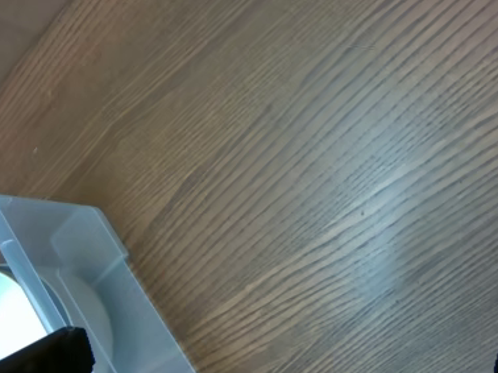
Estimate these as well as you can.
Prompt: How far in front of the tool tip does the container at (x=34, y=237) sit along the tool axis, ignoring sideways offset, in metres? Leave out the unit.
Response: 0.234

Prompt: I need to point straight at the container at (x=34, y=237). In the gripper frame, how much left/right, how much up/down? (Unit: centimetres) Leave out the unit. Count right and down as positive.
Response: [-21.2, 10.7]

